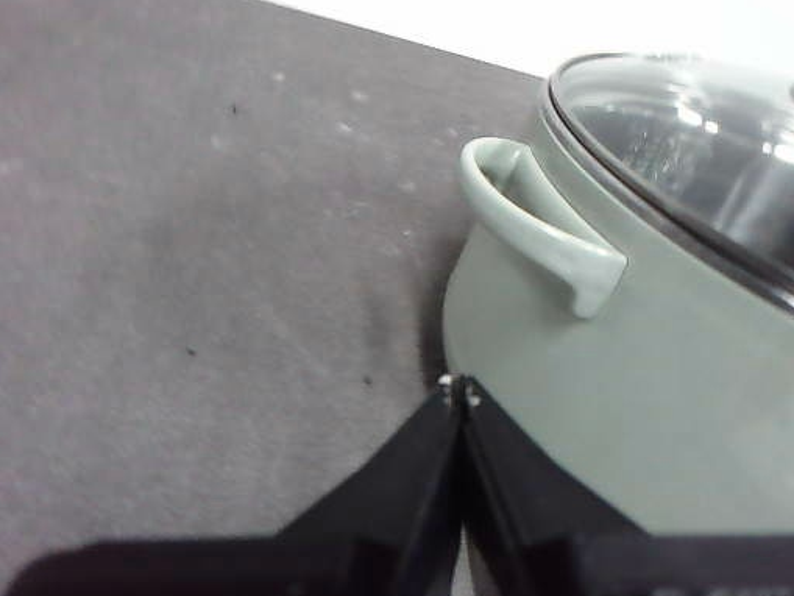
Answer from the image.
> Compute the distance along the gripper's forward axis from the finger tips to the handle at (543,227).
About 9.4 centimeters.
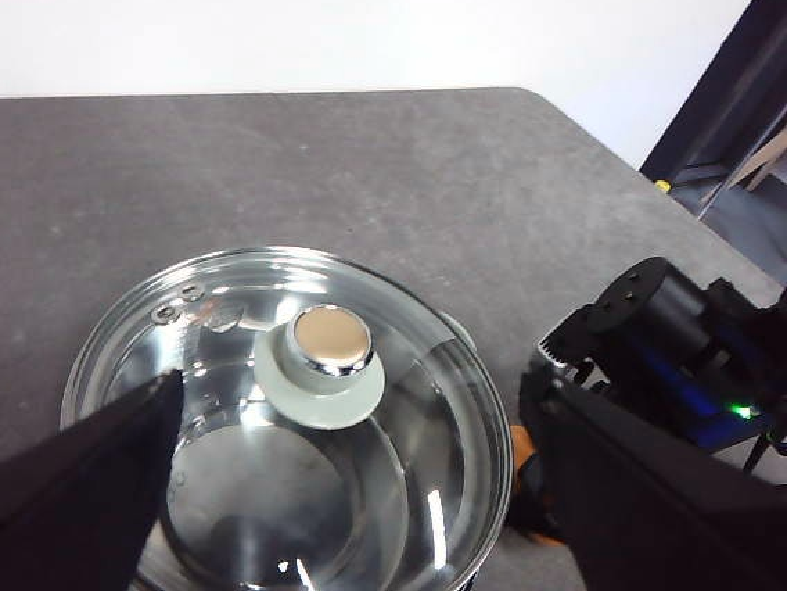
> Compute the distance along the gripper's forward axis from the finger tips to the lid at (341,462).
About 25.3 centimeters.
